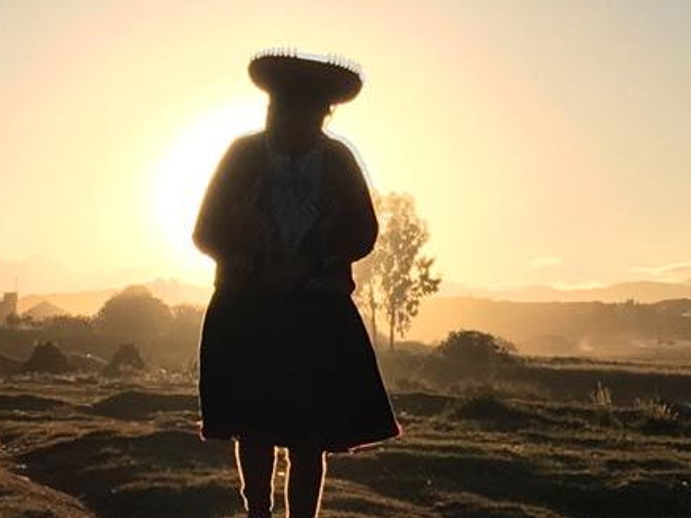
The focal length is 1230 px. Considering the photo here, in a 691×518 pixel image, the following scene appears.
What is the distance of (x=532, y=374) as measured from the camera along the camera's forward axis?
57.9 m

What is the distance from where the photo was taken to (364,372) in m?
7.57

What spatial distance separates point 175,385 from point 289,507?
34834 mm

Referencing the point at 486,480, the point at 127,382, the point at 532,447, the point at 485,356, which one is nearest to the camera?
the point at 486,480

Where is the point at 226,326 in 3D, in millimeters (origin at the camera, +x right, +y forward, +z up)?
(-734, 7513, -416)

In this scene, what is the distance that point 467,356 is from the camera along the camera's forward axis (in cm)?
6083

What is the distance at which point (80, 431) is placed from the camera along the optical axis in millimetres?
20098

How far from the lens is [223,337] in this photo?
296 inches

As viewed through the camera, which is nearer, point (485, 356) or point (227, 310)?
point (227, 310)

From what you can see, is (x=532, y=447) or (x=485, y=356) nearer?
(x=532, y=447)

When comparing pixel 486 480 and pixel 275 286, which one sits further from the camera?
pixel 486 480

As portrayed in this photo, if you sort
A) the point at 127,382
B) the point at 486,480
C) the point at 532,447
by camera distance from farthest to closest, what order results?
the point at 127,382, the point at 532,447, the point at 486,480

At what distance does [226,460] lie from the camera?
17.3 metres

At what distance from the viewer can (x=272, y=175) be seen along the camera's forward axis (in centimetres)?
749

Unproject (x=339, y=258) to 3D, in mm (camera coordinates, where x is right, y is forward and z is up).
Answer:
(-43, 7448, 5)

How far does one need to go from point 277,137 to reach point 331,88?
18.2 inches

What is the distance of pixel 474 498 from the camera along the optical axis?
15037 mm

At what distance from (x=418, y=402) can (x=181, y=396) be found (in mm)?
6286

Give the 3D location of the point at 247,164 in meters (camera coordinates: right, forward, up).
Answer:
(-0.61, 7.55, 0.58)

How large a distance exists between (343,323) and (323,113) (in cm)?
134

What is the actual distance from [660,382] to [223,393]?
51.7 m

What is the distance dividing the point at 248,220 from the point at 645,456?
13875 millimetres

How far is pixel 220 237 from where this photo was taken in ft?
24.6
